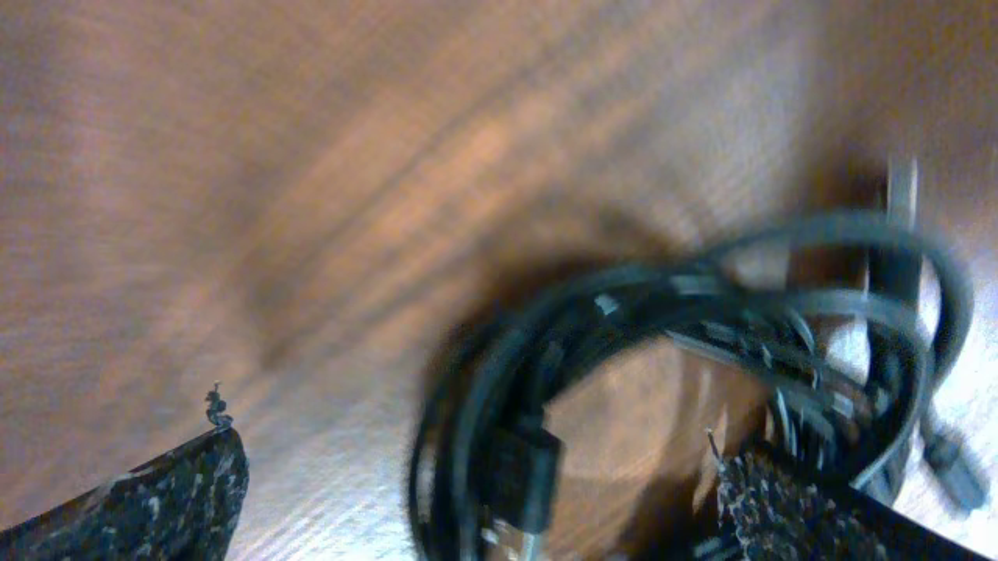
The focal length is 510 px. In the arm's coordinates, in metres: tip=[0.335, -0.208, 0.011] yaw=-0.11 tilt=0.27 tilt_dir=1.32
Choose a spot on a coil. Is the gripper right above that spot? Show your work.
Coil: pixel (655, 320)
Where the gripper would land: (494, 444)
Offset right in the image ≈ 0.033 m
Offset up in the image ≈ 0.024 m
Image right, in the arm's axes = (cos(yaw), sin(yaw)) = (cos(-0.11), sin(-0.11)) = (0.994, -0.110)
Image up, in the arm's axes = (-sin(yaw), cos(yaw)) = (0.110, 0.994)
Move = offset right · image right + offset up · image up = 0.033 · (0.994, -0.110) + 0.024 · (0.110, 0.994) = (0.035, 0.020) m
Goal = tip + move = (0.335, -0.208) + (0.035, 0.020) = (0.370, -0.188) m
Length of the move = √(0.035² + 0.020²) = 0.040 m
Lined up (within 0.02 m)? 0.040 ≥ 0.02, so no
